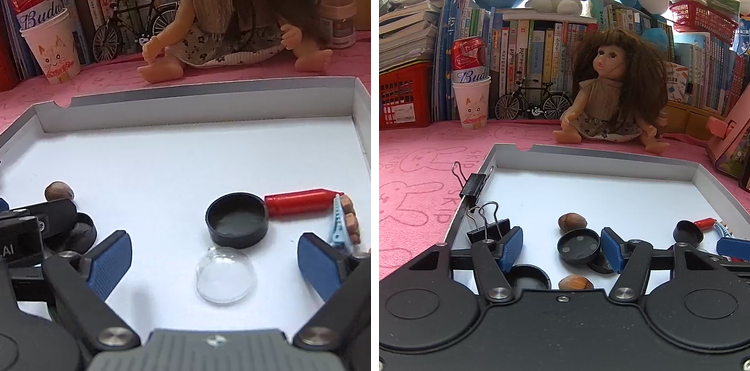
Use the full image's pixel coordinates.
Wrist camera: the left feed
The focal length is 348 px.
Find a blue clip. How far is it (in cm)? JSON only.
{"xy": [338, 225], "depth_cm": 16.4}
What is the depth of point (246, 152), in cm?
24.5
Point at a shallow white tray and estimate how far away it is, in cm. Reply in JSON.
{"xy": [199, 90], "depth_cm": 27.9}
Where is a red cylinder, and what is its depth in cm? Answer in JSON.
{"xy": [299, 202], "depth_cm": 18.7}
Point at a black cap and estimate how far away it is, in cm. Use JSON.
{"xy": [237, 221], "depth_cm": 18.8}
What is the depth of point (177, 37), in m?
0.39
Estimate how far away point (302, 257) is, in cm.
14.2
